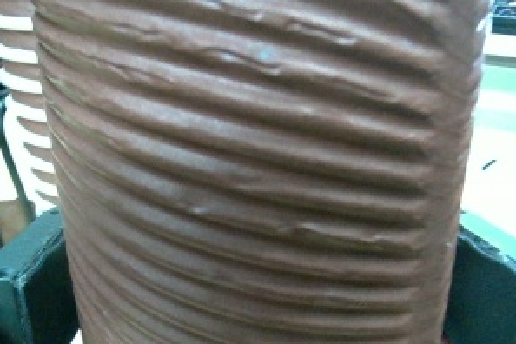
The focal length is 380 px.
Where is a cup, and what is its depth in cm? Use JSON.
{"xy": [263, 198], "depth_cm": 4.5}
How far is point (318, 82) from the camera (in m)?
0.041
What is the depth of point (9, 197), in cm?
35.8
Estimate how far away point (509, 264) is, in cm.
6.6
